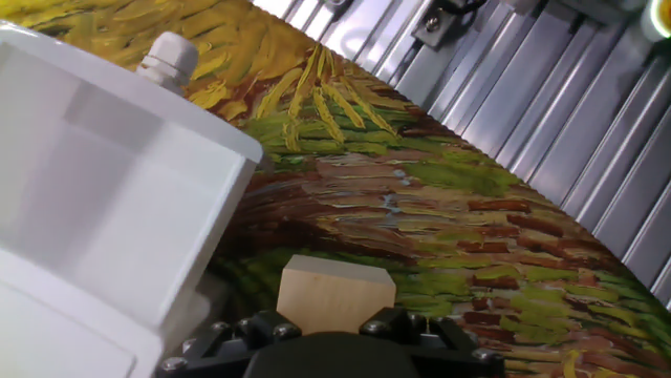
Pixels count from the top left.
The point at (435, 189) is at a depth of 45.4 cm.
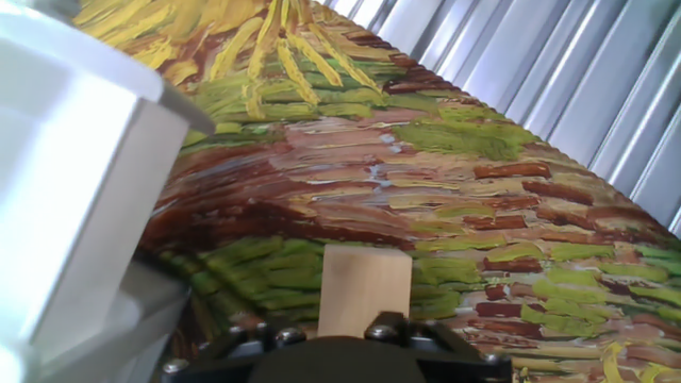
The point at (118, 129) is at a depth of 19.0 cm.
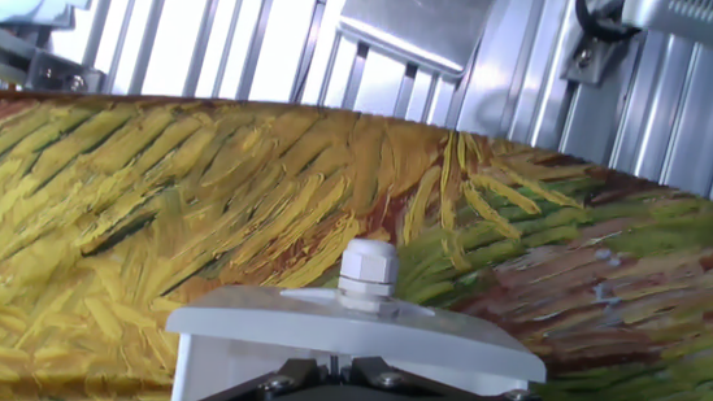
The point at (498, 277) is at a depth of 44.2 cm.
